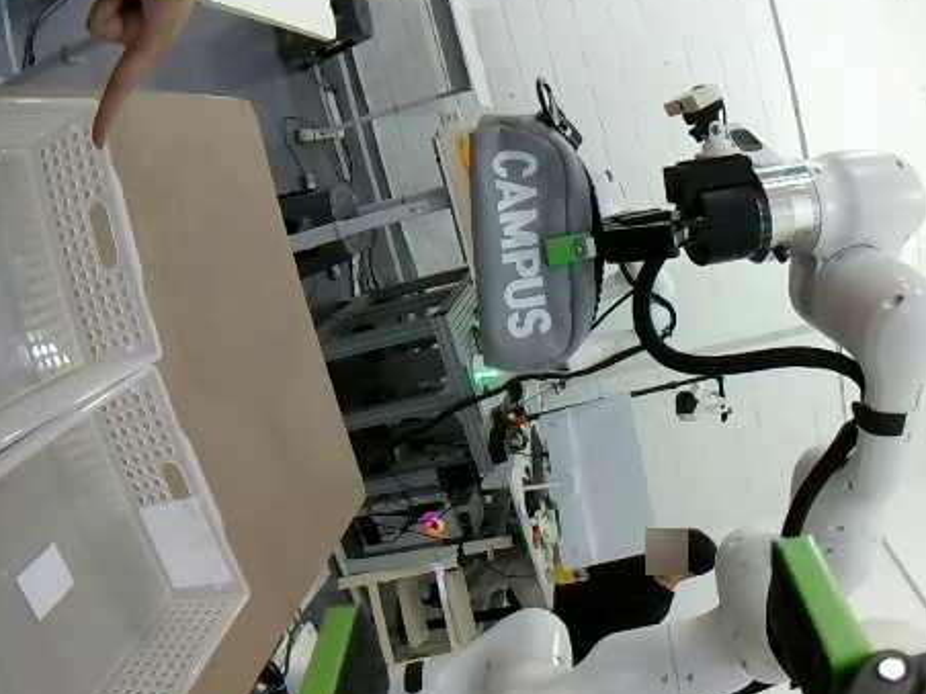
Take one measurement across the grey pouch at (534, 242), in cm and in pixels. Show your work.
Actual span ≈ 20.4 cm
Edges: (530, 118), (539, 372)
Apparent span = √((539 − 530)² + (372 − 118)²) = 254 px
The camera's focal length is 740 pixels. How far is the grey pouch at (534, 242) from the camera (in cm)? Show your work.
Depth = focal length × actual span ÷ apparent span = 740 × 20.4 ÷ 254 = 59.4 cm
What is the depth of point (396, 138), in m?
3.675
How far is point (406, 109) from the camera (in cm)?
335.9
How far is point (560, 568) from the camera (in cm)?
262.5
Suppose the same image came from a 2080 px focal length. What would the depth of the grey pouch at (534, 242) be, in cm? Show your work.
Depth = focal length × actual span ÷ apparent span = 2080 × 20.4 ÷ 254 = 167.1 cm
